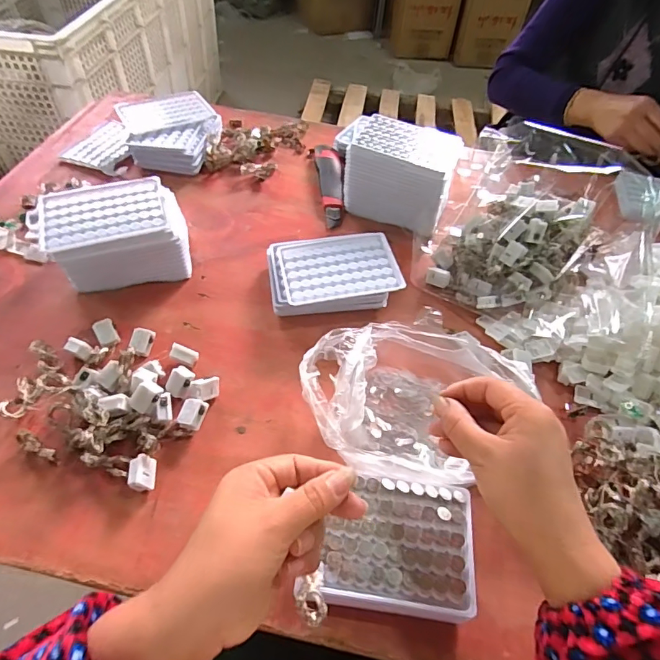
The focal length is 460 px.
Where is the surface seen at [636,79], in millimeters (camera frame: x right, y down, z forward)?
(564, -461, 846)

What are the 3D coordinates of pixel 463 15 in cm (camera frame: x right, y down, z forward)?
(59.2, -140.1, 204.7)

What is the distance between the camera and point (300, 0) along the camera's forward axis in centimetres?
231.3

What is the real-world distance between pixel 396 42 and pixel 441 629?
97.73 inches

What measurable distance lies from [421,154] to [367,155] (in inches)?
2.66

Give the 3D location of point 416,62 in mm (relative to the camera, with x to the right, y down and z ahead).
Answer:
(401, -1239, 2134)

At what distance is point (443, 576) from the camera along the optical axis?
0.344 meters

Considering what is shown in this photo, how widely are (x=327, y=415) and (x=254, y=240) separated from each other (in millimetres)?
292

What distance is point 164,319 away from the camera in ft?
1.674

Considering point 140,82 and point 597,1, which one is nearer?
point 597,1

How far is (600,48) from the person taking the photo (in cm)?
82.7

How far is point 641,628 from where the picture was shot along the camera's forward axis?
234 mm

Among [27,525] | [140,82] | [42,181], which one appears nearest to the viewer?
[27,525]

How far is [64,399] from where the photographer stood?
0.420m

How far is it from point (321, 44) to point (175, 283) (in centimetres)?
220.2

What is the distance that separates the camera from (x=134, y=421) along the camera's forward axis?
41.0cm

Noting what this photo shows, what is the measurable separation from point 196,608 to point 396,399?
0.276 meters

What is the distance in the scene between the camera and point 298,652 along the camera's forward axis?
0.427 meters

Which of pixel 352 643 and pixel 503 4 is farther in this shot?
pixel 503 4

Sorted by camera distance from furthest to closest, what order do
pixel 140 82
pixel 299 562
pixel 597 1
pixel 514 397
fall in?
pixel 140 82 → pixel 597 1 → pixel 514 397 → pixel 299 562

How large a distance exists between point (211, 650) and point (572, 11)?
1057 mm

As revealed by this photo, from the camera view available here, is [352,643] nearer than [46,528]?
Yes

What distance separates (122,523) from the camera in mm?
379
